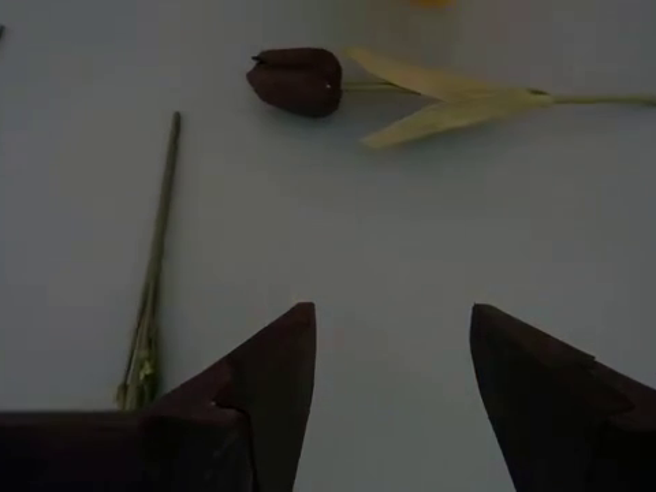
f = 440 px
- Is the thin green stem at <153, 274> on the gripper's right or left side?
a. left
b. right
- a
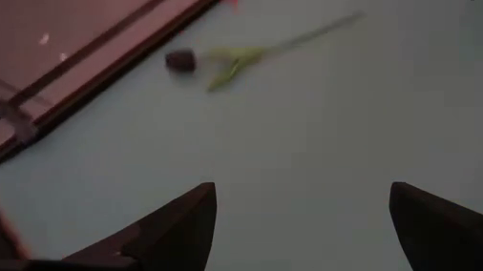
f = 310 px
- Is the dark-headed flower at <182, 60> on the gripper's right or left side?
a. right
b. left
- b
